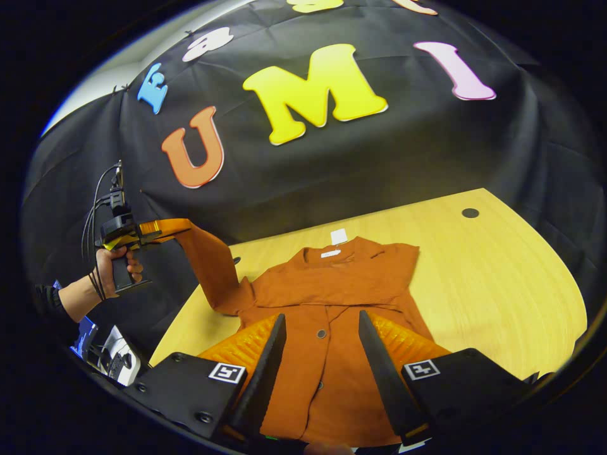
- the spot at 449,303 depth from viewpoint: 28 centimeters
- camera depth of the pale wooden table at 484,284: 26 centimeters
- the spot at 257,123 distance from viewpoint: 55 centimeters
- depth separation the garment at 325,316 to the spot at 293,295: 9 centimeters
- camera-to-spot at 345,353 distance: 28 centimeters
- the spot at 377,349 range from camera: 9 centimeters
- d(the pale wooden table at 484,284, the garment at 325,316): 34 centimeters
